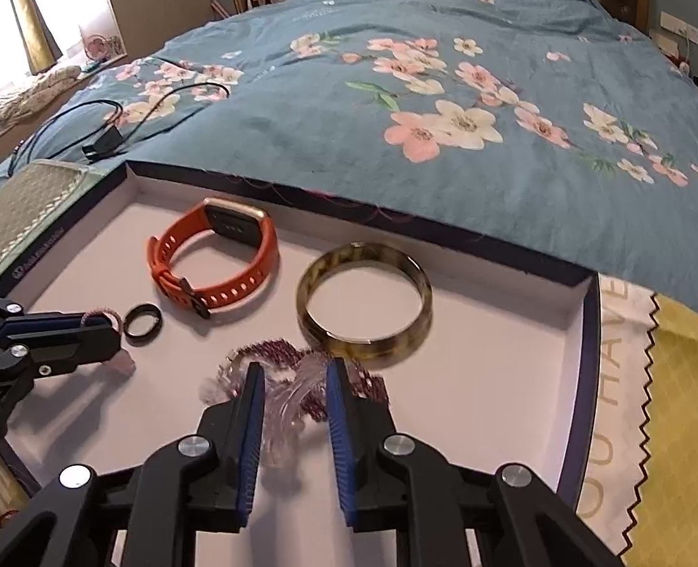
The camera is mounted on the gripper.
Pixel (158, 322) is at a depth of 17.5 cm.
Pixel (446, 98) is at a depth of 45.0 cm.
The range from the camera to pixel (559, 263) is 15.8 cm.
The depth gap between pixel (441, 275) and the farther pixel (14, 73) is 124.1 cm.
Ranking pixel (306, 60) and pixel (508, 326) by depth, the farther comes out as pixel (306, 60).
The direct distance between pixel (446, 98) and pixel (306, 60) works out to 23.9 cm.
